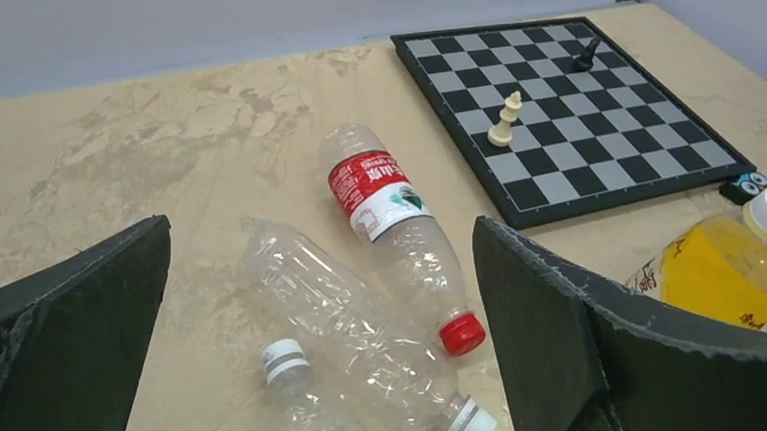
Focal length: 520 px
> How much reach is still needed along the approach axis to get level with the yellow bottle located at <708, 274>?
That'd be 5.6 cm.
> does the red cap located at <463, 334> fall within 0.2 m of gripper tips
Nope
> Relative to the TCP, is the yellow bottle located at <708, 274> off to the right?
Yep
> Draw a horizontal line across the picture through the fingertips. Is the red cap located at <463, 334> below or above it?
The red cap located at <463, 334> appears below the fingertips in the picture.
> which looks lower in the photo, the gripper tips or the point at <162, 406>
In the photo, the point at <162, 406> appears lower than the gripper tips.
